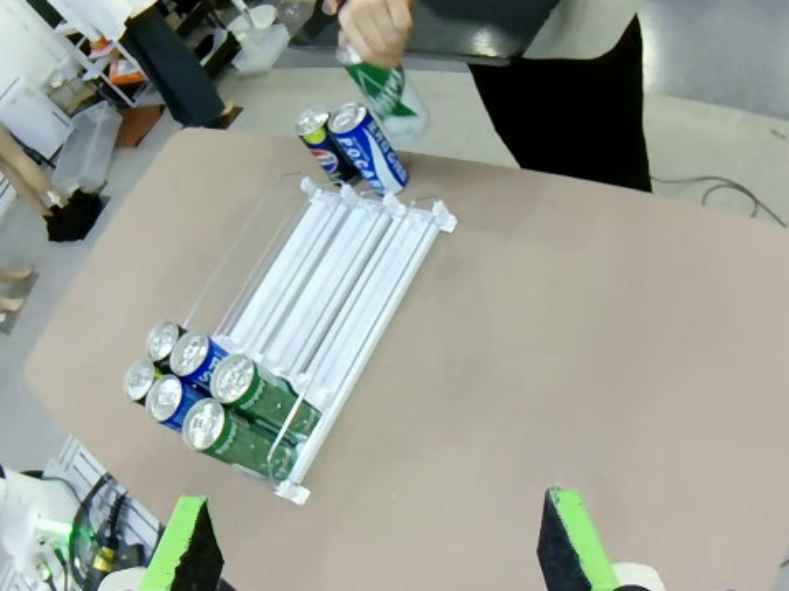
If the blue can seen at (355, 129) were picked up and set down at the green can seen at (213, 430), it would have traveled across the image to the left.
Along the image's vertical axis, the blue can seen at (355, 129) is displaced from the green can seen at (213, 430) in this direction: up.
Looking at the image, the green can seen at (213, 430) is positioned relative to the rack seen at (309, 286) in this vertical direction: down.
